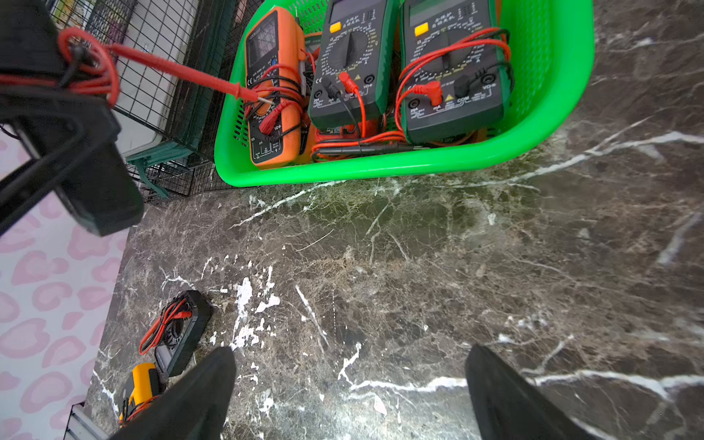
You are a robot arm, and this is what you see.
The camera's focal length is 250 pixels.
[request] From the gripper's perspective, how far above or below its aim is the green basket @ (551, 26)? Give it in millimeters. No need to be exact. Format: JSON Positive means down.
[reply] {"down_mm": -124}
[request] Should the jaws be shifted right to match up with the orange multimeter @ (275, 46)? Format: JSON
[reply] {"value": false}
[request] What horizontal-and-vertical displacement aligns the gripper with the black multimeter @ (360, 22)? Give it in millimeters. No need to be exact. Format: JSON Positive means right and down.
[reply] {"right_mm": 9, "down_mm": -146}
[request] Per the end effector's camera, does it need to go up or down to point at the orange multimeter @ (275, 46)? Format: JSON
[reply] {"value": "up"}
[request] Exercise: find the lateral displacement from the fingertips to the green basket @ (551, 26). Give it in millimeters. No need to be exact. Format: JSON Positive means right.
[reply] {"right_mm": 139}
